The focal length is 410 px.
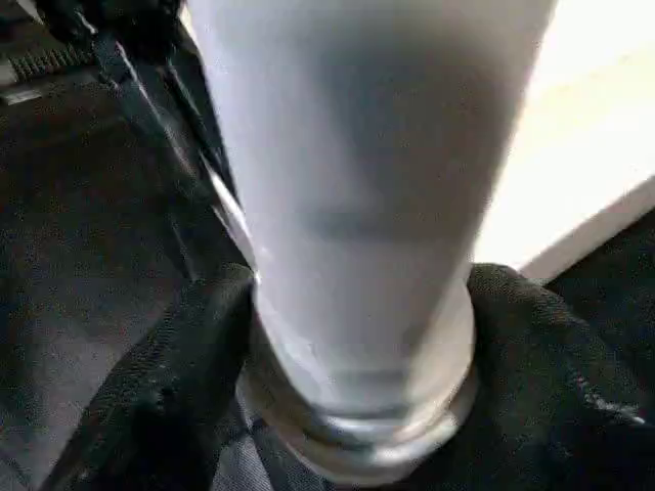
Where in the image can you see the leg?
(358, 206)

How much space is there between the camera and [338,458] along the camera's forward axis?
0.275ft

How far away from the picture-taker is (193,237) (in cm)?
16.2

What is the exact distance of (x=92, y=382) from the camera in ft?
0.409

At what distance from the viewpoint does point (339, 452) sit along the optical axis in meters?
0.084

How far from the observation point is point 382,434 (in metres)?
0.081
